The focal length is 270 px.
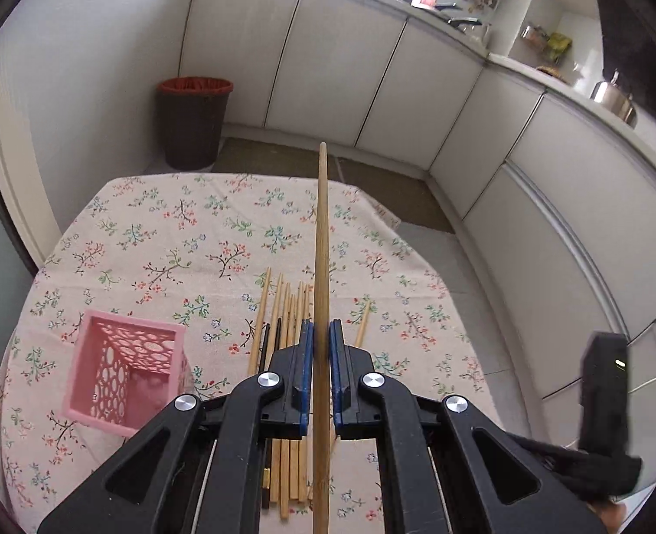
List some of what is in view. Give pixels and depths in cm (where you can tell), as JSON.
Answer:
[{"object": "wooden chopstick", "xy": [322, 257]}, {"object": "red liner", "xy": [194, 86]}, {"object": "pink perforated holder", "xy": [126, 374], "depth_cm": 17.5}, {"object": "floral tablecloth", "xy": [184, 239], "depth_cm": 30.7}]

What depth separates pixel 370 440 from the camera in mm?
223

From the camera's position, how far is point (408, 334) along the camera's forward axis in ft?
1.057

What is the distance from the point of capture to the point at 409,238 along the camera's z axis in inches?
35.99

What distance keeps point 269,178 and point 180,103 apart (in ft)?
1.701

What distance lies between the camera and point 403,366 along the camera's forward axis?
0.953ft

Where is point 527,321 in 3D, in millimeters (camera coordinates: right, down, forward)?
(608, 168, 636)

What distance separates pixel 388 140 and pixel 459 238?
1.728ft

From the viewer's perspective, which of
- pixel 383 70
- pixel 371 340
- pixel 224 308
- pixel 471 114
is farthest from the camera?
pixel 471 114

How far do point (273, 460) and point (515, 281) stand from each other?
0.839 meters

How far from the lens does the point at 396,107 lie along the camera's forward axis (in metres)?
0.947

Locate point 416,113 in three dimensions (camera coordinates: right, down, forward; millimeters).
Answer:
(385, -655, 968)

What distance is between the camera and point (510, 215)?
729mm

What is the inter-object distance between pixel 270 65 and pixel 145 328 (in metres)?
1.016

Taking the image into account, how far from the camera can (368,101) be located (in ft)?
3.042

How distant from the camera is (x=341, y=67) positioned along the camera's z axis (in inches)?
31.69

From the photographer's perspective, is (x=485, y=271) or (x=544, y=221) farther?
(x=485, y=271)

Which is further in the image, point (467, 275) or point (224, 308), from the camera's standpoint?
point (467, 275)
